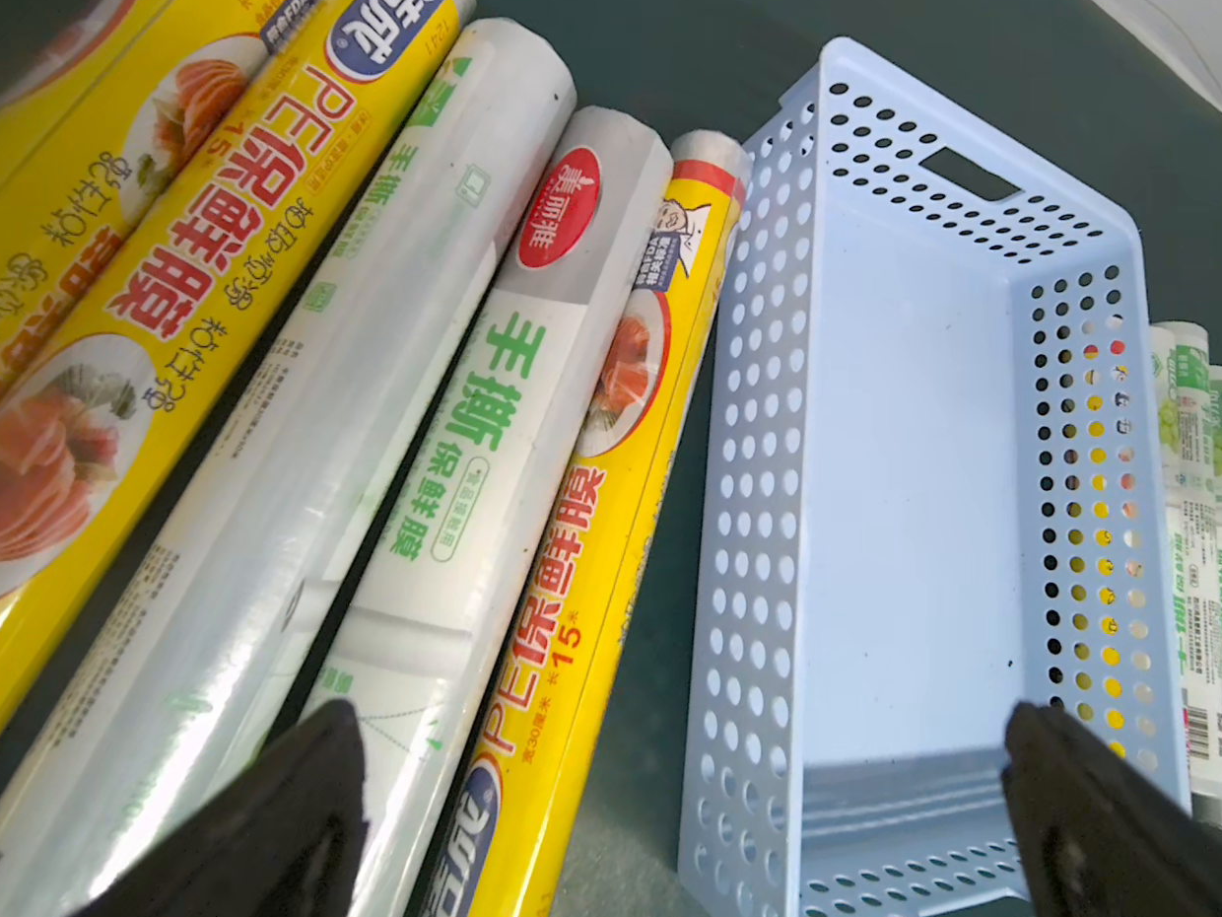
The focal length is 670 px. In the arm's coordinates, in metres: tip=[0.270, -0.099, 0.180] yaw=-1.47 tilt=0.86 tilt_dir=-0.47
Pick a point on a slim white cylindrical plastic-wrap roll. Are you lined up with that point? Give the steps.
Slim white cylindrical plastic-wrap roll: pixel (163, 718)
Going straight down, the gripper lands at: (469, 631)
Error right in the image ≈ -0.073 m
Error up in the image ≈ -0.014 m
Image right, in the arm's axes = (cos(yaw), sin(yaw)) = (cos(-1.47), sin(-1.47)) = (0.101, -0.995)
Image up, in the arm's axes = (-sin(yaw), cos(yaw)) = (0.995, 0.101)
Move = error right · image right + error up · image up = -0.073 · (0.101, -0.995) + (-0.014) · (0.995, 0.101) = (-0.021, 0.071) m
New position = tip + move = (0.270, -0.099) + (-0.021, 0.071) = (0.249, -0.028) m
Distance to move = √((-0.021)² + 0.071²) = 0.074 m
Lined up (within 0.02 m)? 0.074 ≥ 0.02, so no
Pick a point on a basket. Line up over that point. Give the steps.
Basket: pixel (937, 570)
Going straight down, the gripper lands at: (469, 631)
Error right in the image ≈ 0.269 m
Error up in the image ≈ 0.005 m
Image right, in the arm's axes = (cos(yaw), sin(yaw)) = (cos(-1.47), sin(-1.47)) = (0.101, -0.995)
Image up, in the arm's axes = (-sin(yaw), cos(yaw)) = (0.995, 0.101)
Move = error right · image right + error up · image up = 0.269 · (0.101, -0.995) + 0.005 · (0.995, 0.101) = (0.032, -0.267) m
New position = tip + move = (0.270, -0.099) + (0.032, -0.267) = (0.302, -0.366) m
Distance to move = √(0.032² + (-0.267)²) = 0.269 m
Lined up before the move (within 0.02 m)? 0.269 ≥ 0.02, so no
